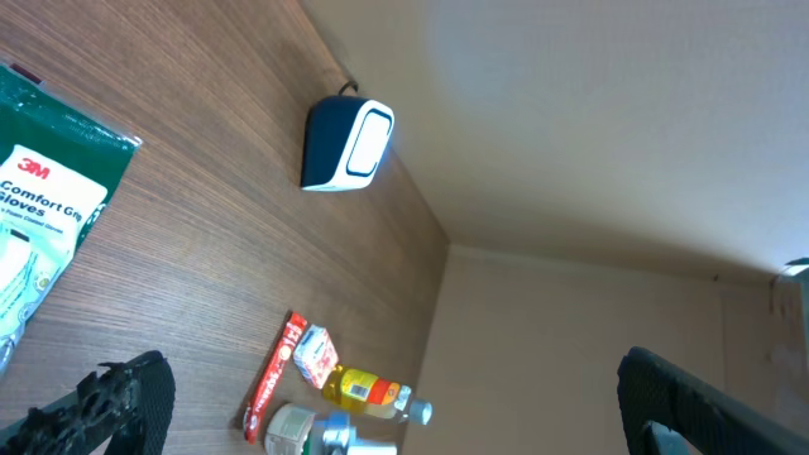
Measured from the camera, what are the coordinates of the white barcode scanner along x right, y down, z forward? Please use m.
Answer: (-0.063, -0.118, 0.464)
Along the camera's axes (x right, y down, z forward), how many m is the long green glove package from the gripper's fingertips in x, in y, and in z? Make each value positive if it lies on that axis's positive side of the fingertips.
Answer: (-0.219, -0.081, 0.169)
